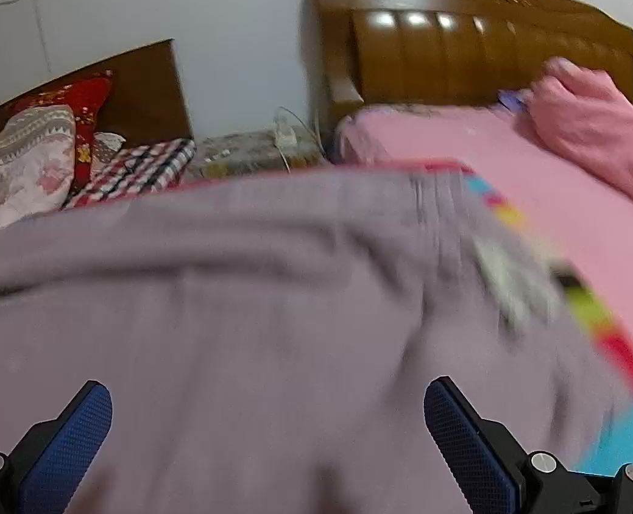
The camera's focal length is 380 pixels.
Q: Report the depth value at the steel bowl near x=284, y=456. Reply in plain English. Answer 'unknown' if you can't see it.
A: unknown
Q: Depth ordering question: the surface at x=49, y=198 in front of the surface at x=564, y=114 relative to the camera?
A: No
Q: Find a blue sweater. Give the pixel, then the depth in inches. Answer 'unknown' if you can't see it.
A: unknown
